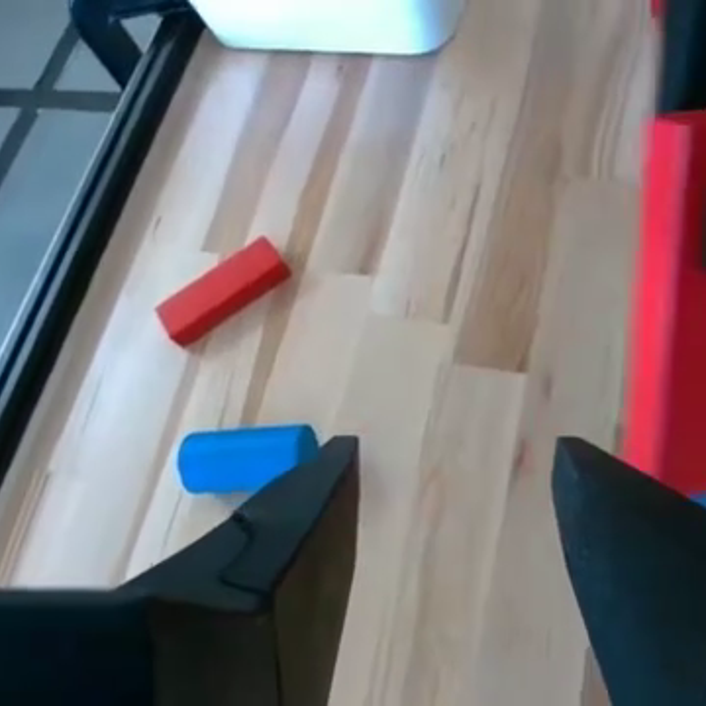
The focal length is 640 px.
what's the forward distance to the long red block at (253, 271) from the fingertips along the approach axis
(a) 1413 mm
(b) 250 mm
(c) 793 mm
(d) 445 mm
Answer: (b)
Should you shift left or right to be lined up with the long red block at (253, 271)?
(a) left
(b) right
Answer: (a)
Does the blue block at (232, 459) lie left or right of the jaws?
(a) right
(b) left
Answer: (b)
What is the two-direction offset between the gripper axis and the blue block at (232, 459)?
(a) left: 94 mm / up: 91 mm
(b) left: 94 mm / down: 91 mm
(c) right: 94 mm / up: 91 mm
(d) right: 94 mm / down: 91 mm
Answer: (b)
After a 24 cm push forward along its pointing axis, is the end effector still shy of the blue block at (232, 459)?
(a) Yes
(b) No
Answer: (b)
